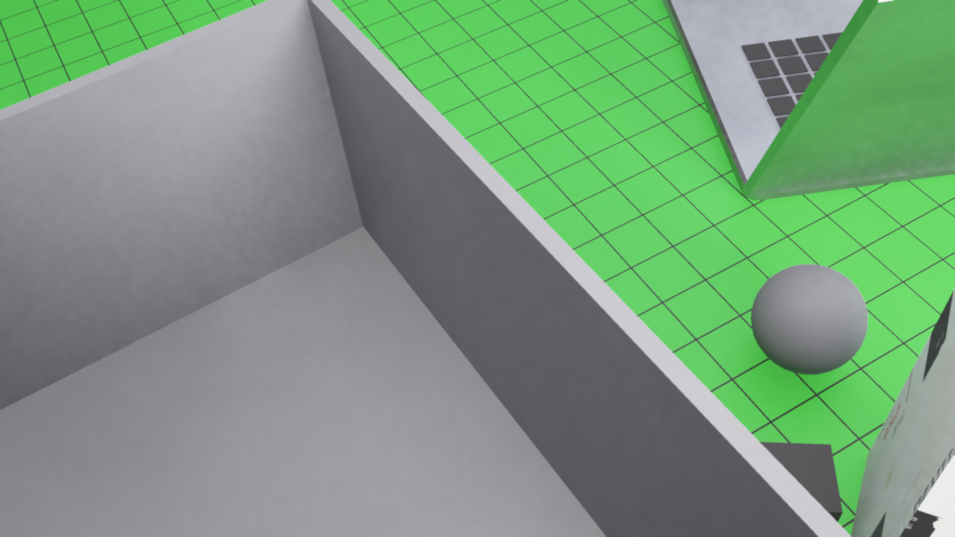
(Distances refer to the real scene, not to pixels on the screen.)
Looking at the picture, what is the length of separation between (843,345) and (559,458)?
5.88 inches

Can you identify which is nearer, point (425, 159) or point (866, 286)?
point (425, 159)

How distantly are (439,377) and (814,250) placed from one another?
0.231 meters

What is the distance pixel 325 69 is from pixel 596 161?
0.200 metres

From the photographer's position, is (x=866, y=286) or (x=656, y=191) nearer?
(x=866, y=286)

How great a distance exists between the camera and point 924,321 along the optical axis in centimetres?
50.9

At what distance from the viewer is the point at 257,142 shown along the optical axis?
0.491 meters

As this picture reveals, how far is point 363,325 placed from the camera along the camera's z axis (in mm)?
530

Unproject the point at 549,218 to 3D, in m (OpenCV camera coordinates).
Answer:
(0.044, -0.031, 0.576)

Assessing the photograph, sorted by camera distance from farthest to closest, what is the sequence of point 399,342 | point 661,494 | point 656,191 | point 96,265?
point 656,191, point 399,342, point 96,265, point 661,494

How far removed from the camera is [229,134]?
0.478 metres

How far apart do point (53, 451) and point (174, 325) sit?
0.305 feet

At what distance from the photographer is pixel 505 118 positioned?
0.636 m

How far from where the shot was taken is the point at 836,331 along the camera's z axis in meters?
0.453

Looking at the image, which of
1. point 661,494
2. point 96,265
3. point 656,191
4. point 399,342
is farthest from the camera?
point 656,191

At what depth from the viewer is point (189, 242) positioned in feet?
1.671

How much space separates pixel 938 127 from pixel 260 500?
0.404m

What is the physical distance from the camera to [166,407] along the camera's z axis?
50.5cm

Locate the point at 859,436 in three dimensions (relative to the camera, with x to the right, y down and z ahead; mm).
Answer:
(191, 84, 468)

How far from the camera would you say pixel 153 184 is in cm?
47.1

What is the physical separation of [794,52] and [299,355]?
389 mm

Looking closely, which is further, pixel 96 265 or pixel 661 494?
pixel 96 265

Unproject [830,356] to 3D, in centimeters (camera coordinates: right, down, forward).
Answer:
(17.3, 4.3, 45.8)
